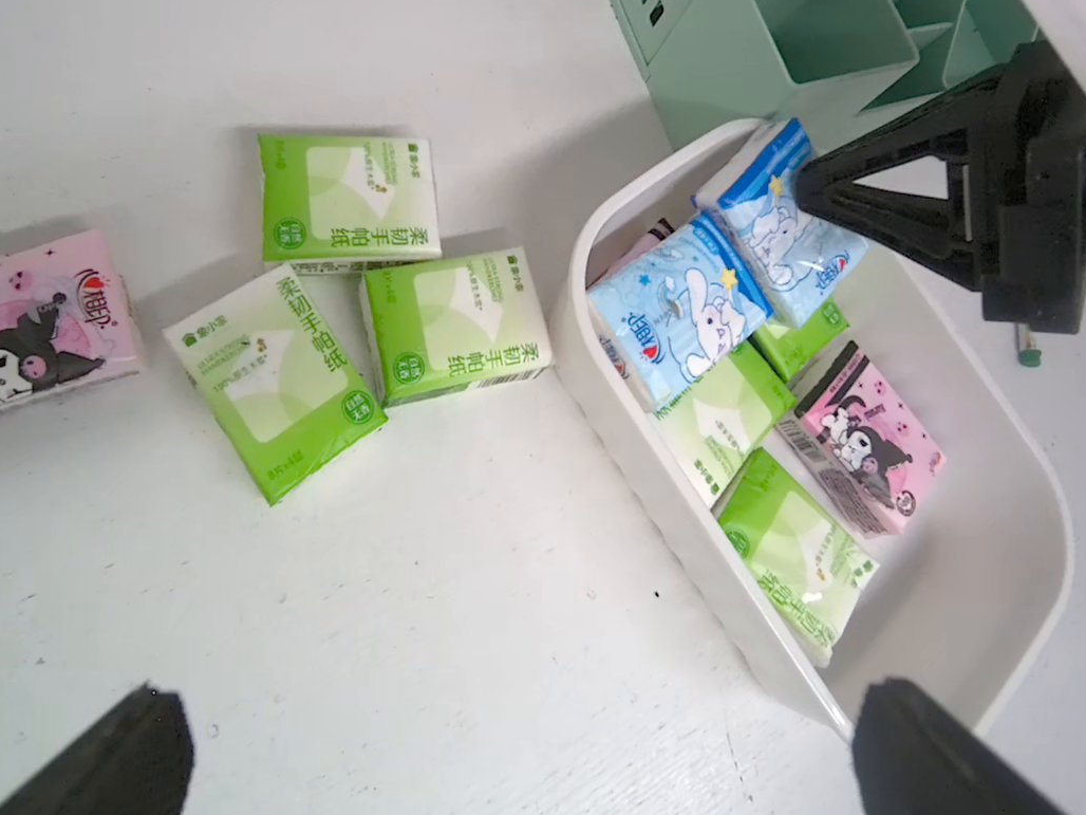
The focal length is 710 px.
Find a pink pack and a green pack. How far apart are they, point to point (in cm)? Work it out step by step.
Pink pack: at (1, 330), depth ≈ 24.9 cm
Green pack: at (282, 387), depth ≈ 27.1 cm
Offset in the image plane ≈ 9.3 cm
Depth offset = 27.1 − 24.9 = 2.2 cm
Straight-line distance = √(offset in the image plane² + depth offset²) = √(9.3² + 2.2²) = 9.6 cm
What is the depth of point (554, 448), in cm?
32.7
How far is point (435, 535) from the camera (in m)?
0.30
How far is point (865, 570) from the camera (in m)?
0.32
